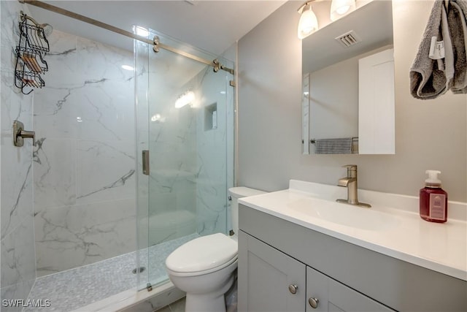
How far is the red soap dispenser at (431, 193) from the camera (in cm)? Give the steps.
Edges: (434, 170), (434, 222)
True span ≈ 19.0 cm
Span in the image = 222 − 170 = 52 px
Focal length ≈ 180 px
Distance from the camera = focal length × true span ÷ span in the image = 180 × 19.0 ÷ 52 = 65.8 cm
